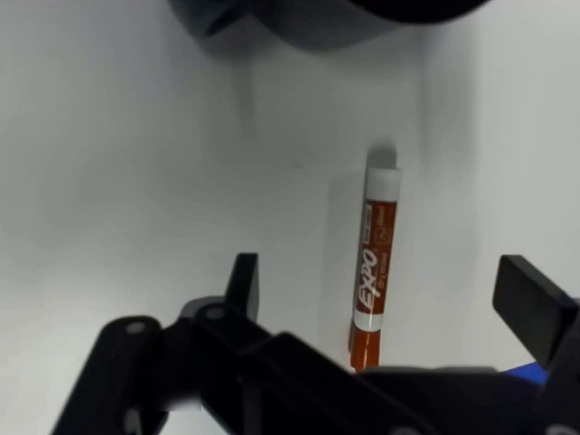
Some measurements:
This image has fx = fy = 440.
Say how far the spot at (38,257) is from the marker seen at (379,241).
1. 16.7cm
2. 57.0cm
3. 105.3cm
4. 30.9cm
1.
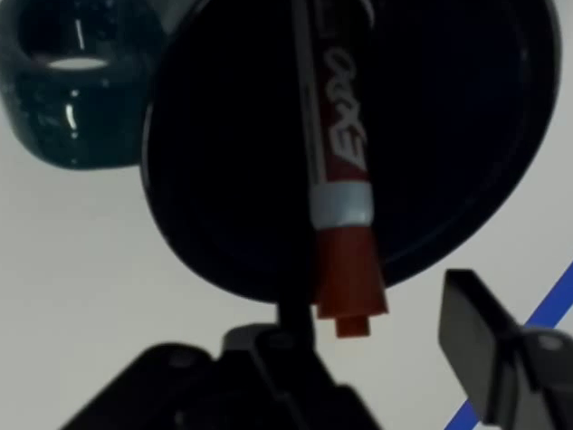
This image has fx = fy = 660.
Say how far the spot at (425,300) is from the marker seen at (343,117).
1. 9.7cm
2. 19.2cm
2.
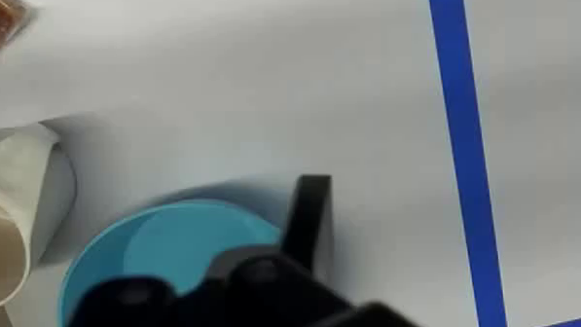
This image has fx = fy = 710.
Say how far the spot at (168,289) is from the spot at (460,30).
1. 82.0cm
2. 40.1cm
2.
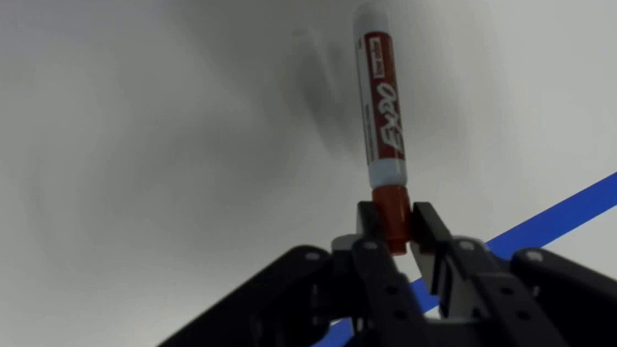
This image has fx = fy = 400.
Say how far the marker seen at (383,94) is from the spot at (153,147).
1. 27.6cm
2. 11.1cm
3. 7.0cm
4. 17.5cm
2.
